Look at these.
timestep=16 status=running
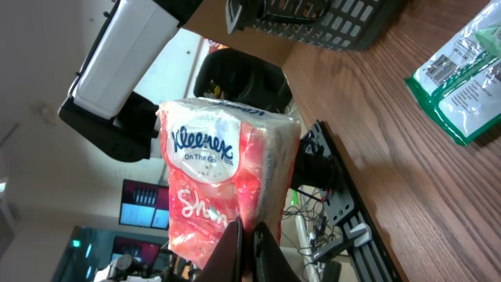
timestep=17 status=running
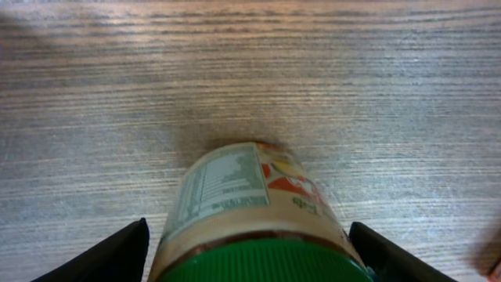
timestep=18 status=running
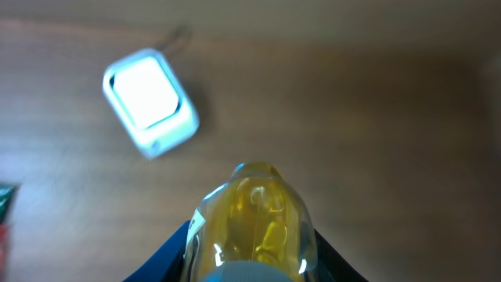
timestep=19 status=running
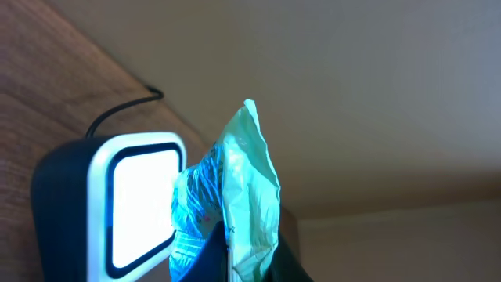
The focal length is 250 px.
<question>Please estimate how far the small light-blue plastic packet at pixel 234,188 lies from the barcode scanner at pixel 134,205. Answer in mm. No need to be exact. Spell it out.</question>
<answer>One hundred twenty-eight millimetres.</answer>
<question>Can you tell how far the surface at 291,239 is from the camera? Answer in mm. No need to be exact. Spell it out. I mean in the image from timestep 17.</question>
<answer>Sixty-three millimetres.</answer>
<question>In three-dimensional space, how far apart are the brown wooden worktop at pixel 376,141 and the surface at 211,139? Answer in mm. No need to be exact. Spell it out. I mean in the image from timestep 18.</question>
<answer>Three hundred thirteen millimetres.</answer>
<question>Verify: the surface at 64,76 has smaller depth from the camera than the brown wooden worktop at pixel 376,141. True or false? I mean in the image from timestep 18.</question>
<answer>True.</answer>
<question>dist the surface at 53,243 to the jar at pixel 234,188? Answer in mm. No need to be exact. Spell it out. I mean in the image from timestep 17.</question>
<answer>One hundred fifteen millimetres.</answer>
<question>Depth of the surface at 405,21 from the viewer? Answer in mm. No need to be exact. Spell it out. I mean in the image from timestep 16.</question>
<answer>Four hundred forty millimetres.</answer>
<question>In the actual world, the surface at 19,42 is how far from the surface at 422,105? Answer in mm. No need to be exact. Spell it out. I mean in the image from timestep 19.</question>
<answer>Four hundred twenty-eight millimetres.</answer>
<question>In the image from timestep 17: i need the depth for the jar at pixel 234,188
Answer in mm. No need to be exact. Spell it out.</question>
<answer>Eighty-two millimetres.</answer>
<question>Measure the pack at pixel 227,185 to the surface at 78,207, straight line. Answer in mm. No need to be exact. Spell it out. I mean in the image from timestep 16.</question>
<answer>Three thousand six hundred ninety-three millimetres.</answer>
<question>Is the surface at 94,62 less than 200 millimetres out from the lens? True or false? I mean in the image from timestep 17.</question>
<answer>True.</answer>
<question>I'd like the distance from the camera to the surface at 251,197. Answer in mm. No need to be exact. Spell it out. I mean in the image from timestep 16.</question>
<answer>Ninety-one millimetres.</answer>
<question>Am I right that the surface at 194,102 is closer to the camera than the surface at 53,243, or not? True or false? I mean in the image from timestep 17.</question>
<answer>True.</answer>
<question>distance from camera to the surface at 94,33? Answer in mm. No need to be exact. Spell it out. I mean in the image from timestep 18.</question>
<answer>Four hundred forty-eight millimetres.</answer>
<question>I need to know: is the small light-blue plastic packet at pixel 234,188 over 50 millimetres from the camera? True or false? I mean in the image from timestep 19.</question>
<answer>True.</answer>
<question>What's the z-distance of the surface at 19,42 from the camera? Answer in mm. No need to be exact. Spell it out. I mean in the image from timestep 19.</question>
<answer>Two hundred two millimetres.</answer>
